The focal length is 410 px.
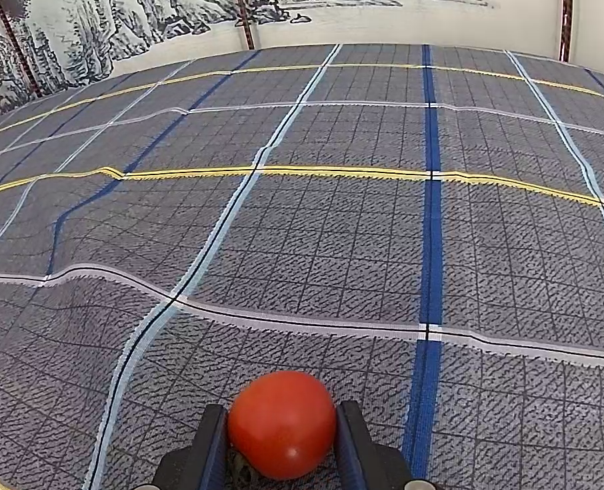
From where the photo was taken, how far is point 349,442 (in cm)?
9.1

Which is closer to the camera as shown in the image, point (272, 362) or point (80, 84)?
point (272, 362)

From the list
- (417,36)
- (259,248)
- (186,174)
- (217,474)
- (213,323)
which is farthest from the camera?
(417,36)

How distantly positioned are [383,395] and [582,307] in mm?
96

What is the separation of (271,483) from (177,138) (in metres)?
0.275

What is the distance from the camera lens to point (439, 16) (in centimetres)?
51.0

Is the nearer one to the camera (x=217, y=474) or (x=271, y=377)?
(x=217, y=474)

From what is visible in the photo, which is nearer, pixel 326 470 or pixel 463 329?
pixel 326 470

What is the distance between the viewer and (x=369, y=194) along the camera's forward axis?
215 mm

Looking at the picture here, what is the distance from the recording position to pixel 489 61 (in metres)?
0.392

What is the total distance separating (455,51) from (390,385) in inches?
17.05

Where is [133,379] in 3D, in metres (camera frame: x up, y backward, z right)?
(-0.048, -0.136, -0.063)

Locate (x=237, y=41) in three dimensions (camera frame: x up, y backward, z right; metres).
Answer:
(0.351, -0.633, -0.103)

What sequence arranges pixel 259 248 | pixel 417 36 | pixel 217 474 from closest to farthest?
pixel 217 474
pixel 259 248
pixel 417 36

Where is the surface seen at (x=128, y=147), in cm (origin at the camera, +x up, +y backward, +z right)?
(8.7, -32.1, -14.5)

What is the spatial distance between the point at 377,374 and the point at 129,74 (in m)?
0.604

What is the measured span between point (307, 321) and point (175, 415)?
0.061 m

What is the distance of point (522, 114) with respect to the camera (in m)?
0.282

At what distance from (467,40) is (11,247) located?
0.610 meters

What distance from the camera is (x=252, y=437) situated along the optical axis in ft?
0.320

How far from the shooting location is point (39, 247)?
22.8 centimetres

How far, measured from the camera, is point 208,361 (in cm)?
14.6

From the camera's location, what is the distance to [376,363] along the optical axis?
13.8 cm
